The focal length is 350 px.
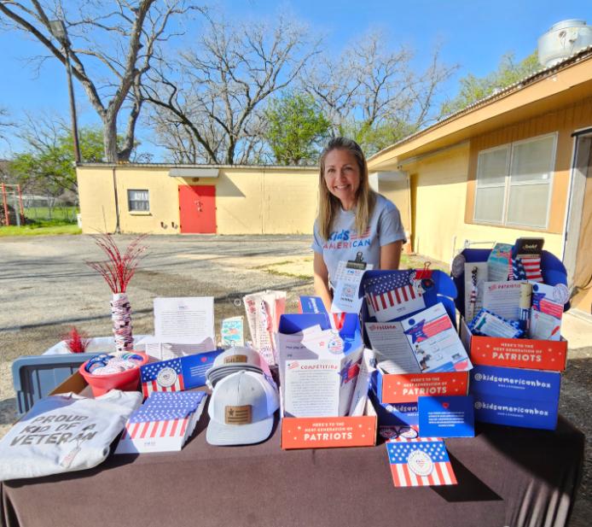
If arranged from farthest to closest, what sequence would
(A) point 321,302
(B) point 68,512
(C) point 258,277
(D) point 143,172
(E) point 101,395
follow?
(D) point 143,172
(C) point 258,277
(A) point 321,302
(E) point 101,395
(B) point 68,512

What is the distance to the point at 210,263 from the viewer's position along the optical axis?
8.20 meters

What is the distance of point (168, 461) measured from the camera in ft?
3.24

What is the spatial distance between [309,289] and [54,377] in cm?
412

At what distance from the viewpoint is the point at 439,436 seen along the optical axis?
41.9 inches

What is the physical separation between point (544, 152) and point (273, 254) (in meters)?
6.39

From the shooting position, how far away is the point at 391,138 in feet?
73.6

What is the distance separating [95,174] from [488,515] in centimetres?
1630

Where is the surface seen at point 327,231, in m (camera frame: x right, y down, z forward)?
(0.17, -0.17, 1.82)

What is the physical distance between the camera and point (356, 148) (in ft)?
5.52

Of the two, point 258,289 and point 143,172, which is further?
point 143,172

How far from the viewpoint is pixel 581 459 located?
43.1 inches

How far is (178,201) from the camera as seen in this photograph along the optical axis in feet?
47.6

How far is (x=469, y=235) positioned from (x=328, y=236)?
6.12 m

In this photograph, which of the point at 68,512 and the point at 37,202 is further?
the point at 37,202

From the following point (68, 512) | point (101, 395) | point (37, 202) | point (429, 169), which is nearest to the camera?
point (68, 512)

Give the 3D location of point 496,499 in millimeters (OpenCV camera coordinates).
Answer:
(610, 715, 1062)

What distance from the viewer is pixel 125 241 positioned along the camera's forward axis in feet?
40.6

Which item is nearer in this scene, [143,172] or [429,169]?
[429,169]

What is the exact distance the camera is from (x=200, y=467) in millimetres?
992

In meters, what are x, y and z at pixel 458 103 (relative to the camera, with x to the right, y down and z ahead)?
(10.20, -10.01, 21.95)

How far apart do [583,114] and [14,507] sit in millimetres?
5762

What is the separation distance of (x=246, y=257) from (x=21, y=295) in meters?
4.79
